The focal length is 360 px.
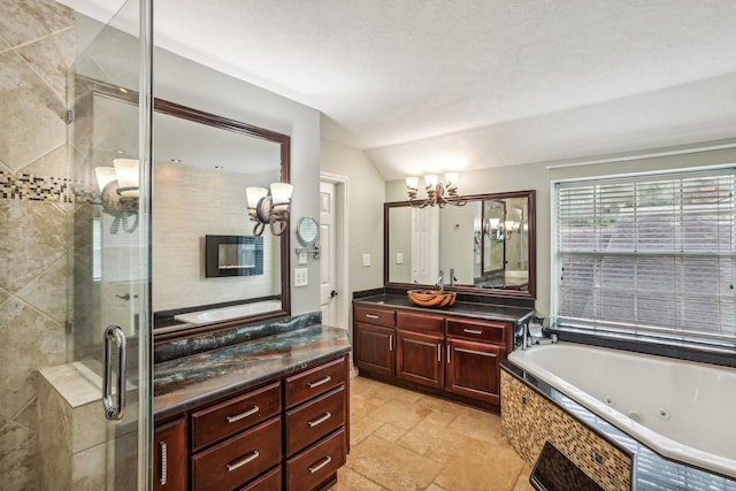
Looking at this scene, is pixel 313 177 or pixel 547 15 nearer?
pixel 547 15

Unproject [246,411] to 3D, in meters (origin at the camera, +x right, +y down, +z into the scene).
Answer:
(-0.54, 0.73, 1.59)

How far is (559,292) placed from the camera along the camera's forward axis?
3.29 meters

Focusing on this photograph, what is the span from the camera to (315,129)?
8.84 ft

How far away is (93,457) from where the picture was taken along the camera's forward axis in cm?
123

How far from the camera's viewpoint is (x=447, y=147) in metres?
3.49

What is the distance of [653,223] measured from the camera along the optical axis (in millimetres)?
2902

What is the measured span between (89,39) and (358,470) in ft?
8.71

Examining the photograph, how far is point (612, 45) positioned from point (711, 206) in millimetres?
1736

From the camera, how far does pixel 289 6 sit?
1556 mm

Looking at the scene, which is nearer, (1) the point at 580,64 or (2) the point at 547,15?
(2) the point at 547,15

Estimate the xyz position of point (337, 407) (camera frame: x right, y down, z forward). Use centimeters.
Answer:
(-17, 92, 204)

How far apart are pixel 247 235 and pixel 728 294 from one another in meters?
3.45

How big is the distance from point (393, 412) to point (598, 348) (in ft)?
5.62

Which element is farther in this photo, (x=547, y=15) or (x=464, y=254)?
(x=464, y=254)

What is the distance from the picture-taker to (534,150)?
318cm

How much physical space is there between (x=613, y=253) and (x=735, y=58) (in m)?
1.56

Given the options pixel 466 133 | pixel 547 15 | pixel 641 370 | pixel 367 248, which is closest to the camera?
pixel 547 15

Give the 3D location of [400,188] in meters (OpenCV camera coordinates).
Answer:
(0.38, -0.66, 4.12)

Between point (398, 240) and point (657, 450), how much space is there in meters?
2.89

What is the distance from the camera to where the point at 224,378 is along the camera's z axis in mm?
1599

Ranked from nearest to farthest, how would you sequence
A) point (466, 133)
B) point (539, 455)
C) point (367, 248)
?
point (539, 455) → point (466, 133) → point (367, 248)

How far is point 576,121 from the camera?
2775 mm
